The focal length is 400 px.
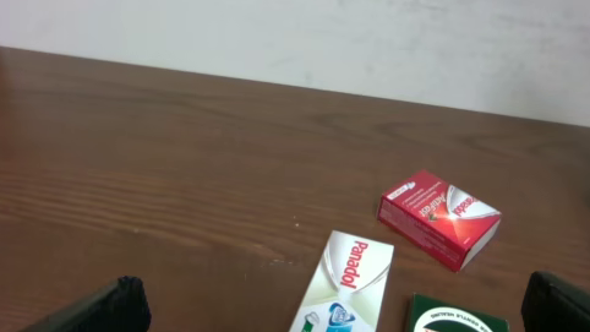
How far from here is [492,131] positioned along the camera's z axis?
538 millimetres

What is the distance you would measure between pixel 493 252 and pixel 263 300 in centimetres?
20.7

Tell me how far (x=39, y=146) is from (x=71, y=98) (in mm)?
117

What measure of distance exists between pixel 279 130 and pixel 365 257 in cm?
24.2

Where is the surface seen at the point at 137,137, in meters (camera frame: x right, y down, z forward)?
(-0.177, -0.032, 0.462)

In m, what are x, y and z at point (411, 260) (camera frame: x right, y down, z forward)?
(0.099, 0.080, 0.331)

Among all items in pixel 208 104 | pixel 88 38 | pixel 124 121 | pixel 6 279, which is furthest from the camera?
pixel 88 38

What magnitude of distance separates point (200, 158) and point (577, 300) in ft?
1.31

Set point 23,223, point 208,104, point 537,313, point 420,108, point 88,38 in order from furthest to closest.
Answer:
1. point 88,38
2. point 420,108
3. point 208,104
4. point 23,223
5. point 537,313

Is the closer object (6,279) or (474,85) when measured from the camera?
(6,279)

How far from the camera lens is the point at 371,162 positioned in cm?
45.2

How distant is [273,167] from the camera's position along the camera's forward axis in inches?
17.02

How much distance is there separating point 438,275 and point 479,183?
160mm

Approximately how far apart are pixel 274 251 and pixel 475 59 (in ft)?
1.35

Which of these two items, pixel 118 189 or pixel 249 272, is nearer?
pixel 249 272

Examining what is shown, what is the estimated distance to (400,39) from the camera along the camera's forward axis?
0.55 meters

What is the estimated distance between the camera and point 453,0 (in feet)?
1.67

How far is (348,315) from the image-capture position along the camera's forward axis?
0.25 m

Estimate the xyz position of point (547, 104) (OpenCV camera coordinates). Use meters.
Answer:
(0.380, -0.092, 0.564)

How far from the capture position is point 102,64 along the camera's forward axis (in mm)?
631

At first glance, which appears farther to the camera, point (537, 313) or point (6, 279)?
point (6, 279)

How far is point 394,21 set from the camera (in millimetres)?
535

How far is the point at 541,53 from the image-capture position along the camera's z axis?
0.53m
